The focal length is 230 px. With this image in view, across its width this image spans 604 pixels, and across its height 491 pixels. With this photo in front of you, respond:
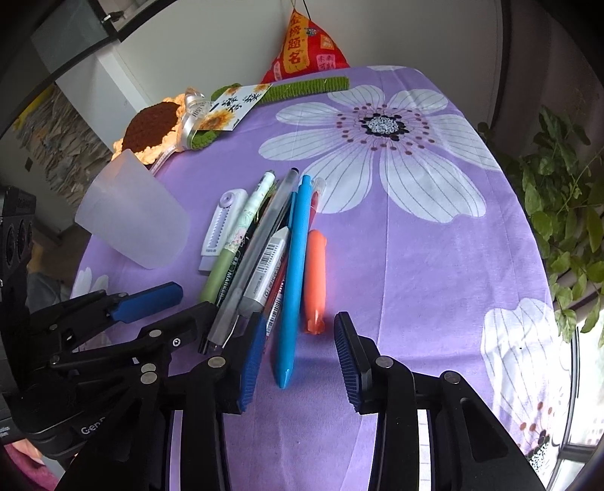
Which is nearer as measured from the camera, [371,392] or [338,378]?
[371,392]

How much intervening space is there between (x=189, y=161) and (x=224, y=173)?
0.295ft

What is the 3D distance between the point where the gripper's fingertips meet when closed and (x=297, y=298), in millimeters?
14

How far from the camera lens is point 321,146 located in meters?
0.209

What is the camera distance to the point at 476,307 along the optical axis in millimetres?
109

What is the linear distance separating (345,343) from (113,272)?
0.281 meters

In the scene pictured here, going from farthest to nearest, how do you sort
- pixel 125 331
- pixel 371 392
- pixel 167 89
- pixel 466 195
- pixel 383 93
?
1. pixel 167 89
2. pixel 383 93
3. pixel 125 331
4. pixel 466 195
5. pixel 371 392

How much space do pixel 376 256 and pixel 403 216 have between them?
0.124 ft

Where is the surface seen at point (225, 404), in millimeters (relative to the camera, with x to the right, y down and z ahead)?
(-24, 47, 62)

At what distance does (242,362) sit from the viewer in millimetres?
78

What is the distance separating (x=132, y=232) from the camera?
0.498 feet

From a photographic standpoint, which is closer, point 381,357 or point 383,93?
point 381,357

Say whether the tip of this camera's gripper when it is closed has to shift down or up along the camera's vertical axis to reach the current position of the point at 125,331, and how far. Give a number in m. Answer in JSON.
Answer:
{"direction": "down", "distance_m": 0.036}

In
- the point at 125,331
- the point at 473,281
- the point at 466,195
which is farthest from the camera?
the point at 125,331

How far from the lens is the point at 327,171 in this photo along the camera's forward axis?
0.627ft

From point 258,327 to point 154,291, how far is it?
9.1 centimetres

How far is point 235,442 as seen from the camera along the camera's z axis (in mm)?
111

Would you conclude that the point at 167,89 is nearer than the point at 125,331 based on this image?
No

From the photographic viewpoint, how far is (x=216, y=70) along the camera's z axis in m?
0.447

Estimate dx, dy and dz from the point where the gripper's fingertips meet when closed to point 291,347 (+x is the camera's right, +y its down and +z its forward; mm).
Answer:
(-6, 14, -4)

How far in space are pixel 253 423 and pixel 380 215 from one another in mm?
163

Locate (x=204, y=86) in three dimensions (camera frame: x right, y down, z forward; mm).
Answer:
(-272, -488, 488)

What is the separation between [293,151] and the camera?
21.7 centimetres

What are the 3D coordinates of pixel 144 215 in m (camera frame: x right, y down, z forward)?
(-0.123, -0.034, 0.152)

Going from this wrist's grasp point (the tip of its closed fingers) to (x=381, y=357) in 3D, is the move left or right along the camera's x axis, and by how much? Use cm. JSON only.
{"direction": "right", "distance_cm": 3.0}

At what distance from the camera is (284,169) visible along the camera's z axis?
0.207 m

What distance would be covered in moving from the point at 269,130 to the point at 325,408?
11.02 inches
